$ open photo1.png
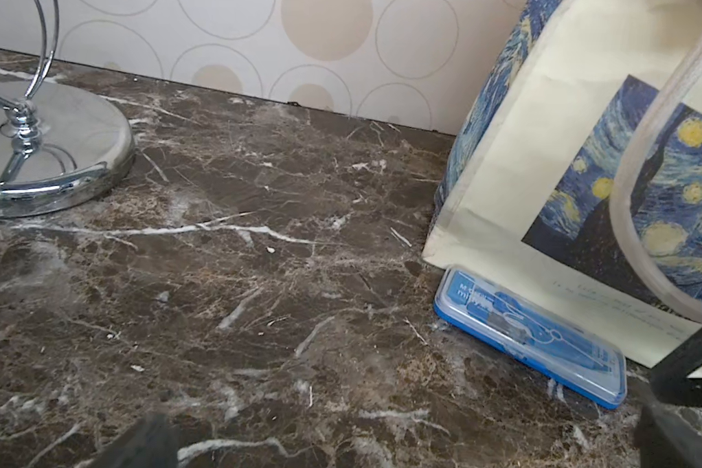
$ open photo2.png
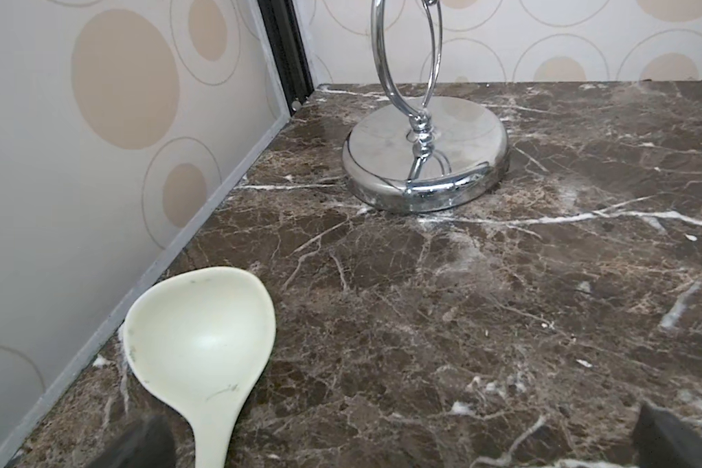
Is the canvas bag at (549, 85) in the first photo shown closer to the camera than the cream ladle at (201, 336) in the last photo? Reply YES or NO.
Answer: NO
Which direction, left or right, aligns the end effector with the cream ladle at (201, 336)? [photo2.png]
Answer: left
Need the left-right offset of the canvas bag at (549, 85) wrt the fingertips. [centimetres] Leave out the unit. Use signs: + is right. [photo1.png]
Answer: 9.7
